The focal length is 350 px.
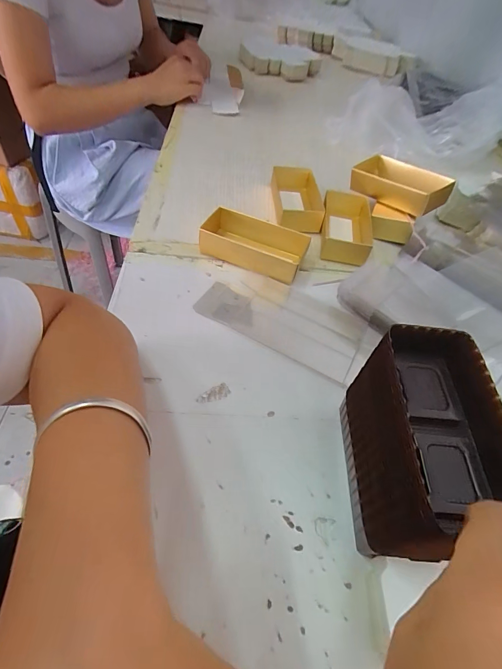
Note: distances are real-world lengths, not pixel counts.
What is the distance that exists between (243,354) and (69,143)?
74.3cm

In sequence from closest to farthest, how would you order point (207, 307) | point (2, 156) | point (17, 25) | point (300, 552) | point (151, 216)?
point (300, 552)
point (207, 307)
point (151, 216)
point (17, 25)
point (2, 156)

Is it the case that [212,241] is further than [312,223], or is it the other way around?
[312,223]

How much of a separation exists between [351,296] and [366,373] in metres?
0.13

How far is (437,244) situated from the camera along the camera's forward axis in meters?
0.38

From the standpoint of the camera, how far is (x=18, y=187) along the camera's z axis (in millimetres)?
1333

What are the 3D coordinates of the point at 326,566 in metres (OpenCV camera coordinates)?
(0.049, 0.149, 0.223)

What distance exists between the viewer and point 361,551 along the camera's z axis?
22.6 centimetres

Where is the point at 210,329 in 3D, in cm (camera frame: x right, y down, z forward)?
(-3.9, -0.5, 33.5)

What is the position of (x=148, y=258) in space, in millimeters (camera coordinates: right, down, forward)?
(-115, -85, 389)

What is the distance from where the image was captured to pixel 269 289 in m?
0.38

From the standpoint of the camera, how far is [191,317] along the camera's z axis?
341 mm

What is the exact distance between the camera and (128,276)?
14.31 inches

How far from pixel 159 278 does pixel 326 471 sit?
0.25 metres

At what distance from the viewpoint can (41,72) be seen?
607mm

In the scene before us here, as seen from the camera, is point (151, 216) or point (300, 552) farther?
point (151, 216)

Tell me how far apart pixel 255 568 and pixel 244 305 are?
0.23 m

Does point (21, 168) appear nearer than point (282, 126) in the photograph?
No

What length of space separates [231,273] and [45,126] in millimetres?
558

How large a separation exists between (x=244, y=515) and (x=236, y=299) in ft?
0.67

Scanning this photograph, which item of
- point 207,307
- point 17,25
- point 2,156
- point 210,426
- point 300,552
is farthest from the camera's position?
point 2,156

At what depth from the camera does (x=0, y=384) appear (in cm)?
19.8

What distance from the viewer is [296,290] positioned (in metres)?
0.39
